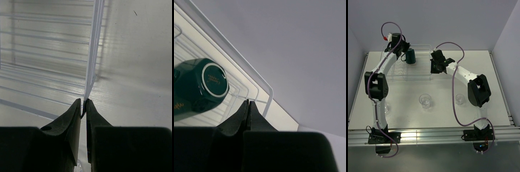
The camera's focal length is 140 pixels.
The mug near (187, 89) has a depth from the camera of 6.3 in.
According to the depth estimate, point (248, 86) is 17.0 in from the camera.
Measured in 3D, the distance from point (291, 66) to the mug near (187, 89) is 8.9 in.
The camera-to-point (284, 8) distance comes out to 7.7 in.
